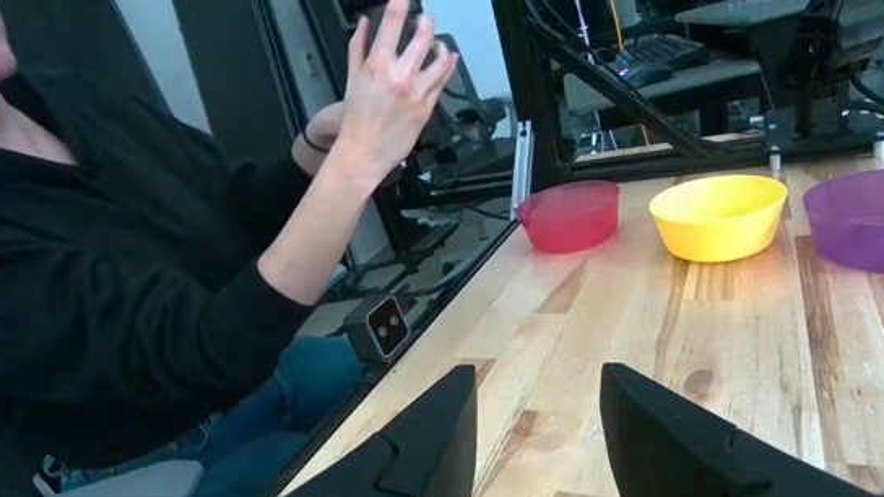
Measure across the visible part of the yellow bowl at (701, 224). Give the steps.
True span ~ 10.5 cm
Edge pixels: (654, 219), (779, 219)
Apparent span = 779 - 654 = 125 px
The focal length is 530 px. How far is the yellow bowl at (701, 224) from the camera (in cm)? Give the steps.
Distance from the camera = focal length * true span / apparent span = 530 * 10.5 / 125 = 44.5 cm
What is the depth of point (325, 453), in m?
0.38
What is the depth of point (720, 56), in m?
1.15
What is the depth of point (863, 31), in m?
0.56
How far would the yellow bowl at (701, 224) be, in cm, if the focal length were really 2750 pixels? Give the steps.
Distance from the camera = focal length * true span / apparent span = 2750 * 10.5 / 125 = 231.0 cm
